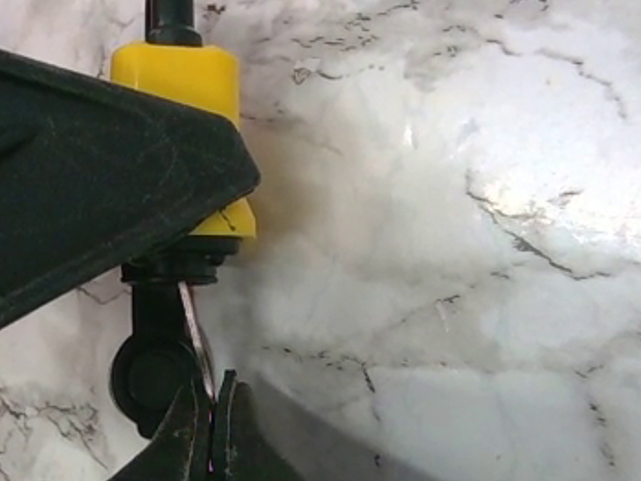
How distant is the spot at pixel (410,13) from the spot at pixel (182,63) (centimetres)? 4.8 cm
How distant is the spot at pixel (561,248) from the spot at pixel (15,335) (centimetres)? 17.3 cm
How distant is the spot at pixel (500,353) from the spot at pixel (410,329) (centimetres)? 1.8 cm
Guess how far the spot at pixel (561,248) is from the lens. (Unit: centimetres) 12.1 cm
